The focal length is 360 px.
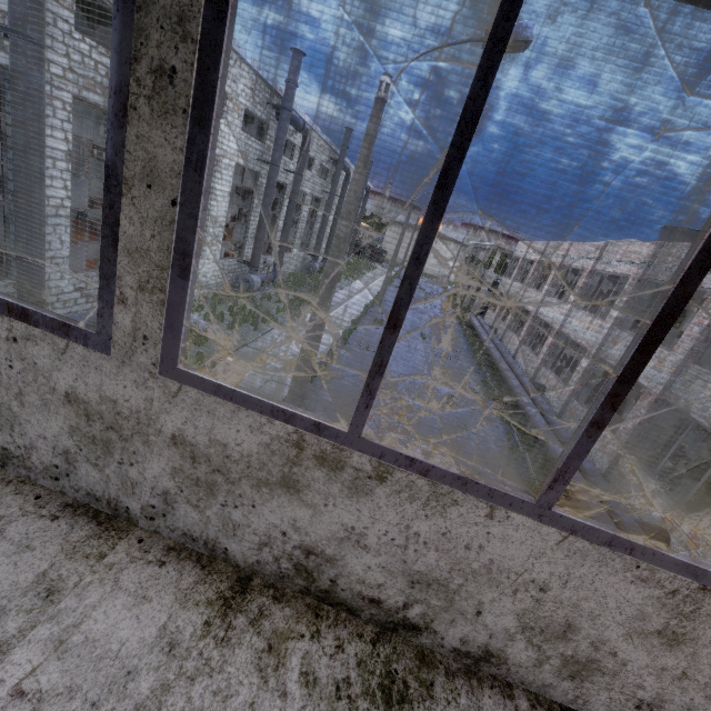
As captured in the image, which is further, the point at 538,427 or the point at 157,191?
the point at 538,427

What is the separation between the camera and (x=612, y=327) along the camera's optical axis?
49.4 ft

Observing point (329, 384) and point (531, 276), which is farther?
point (531, 276)

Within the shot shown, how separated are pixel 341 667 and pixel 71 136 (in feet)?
45.9

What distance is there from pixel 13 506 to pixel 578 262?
2466 cm

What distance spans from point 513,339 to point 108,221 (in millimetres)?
28381

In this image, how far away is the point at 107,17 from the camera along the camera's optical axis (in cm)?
1631

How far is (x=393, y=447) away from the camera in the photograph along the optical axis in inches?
51.4

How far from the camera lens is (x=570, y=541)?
1.26 meters

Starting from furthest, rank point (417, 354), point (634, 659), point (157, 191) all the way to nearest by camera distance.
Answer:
point (417, 354), point (634, 659), point (157, 191)

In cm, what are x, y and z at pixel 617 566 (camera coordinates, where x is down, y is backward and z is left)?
(75, -126, -93)

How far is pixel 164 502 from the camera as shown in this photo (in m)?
1.57

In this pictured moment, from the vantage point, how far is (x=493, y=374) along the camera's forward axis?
880 inches

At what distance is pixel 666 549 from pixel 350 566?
1.15 metres

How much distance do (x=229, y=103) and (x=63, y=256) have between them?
33.7 feet

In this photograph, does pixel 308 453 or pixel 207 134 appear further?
pixel 308 453

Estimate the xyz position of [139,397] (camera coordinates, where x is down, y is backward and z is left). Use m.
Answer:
(0.17, -1.42, 0.86)

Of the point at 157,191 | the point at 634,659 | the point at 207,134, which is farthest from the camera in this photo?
the point at 634,659

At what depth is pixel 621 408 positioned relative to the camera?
19984mm

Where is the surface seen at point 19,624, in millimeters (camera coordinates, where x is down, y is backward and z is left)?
(913, -1205, 1139)

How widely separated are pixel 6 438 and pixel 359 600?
175 cm

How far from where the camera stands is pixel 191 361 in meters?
12.6

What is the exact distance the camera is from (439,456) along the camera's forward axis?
1191 centimetres
